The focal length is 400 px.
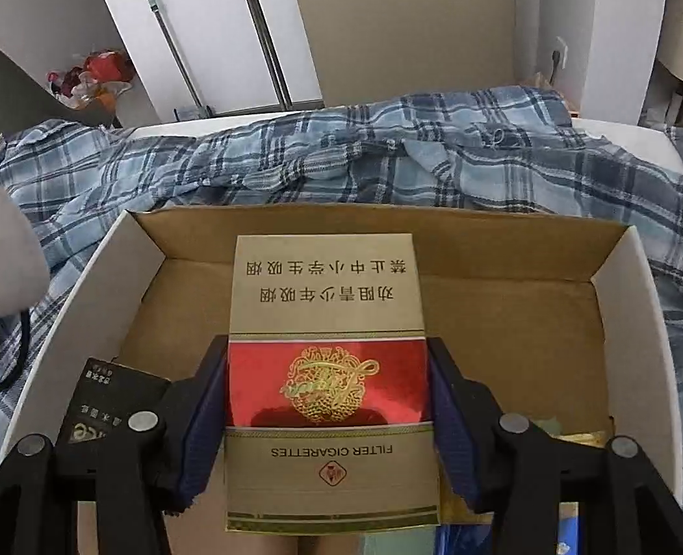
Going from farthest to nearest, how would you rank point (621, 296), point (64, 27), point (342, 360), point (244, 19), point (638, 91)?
point (64, 27)
point (244, 19)
point (638, 91)
point (621, 296)
point (342, 360)

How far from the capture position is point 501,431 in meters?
0.08

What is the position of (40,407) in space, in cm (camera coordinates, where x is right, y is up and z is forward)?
(-13.0, -6.1, 13.2)

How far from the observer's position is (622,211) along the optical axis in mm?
168

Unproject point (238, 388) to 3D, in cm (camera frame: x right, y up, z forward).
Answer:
(-2.7, -3.0, 10.1)

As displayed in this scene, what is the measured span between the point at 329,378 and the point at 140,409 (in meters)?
0.09

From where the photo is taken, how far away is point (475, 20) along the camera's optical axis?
75.8cm

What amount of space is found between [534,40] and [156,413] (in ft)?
5.39

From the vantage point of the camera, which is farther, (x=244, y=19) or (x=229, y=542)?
(x=244, y=19)

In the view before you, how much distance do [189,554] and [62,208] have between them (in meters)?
0.28

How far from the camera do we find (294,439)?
0.10 metres

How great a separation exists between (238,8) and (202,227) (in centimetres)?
145.1

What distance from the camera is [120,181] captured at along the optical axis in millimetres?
265

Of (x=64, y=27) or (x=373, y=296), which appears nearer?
(x=373, y=296)

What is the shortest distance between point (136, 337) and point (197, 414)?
126mm

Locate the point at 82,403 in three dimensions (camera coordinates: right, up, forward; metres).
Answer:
(-0.111, -0.058, 0.141)

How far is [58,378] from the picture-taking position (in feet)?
0.47

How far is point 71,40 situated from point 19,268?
3.30 meters

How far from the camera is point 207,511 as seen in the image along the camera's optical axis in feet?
0.37

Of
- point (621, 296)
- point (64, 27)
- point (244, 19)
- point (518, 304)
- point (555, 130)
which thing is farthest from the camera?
point (64, 27)

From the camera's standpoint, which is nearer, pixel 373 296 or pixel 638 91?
pixel 373 296

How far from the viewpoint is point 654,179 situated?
0.15m

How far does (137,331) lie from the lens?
0.19 metres
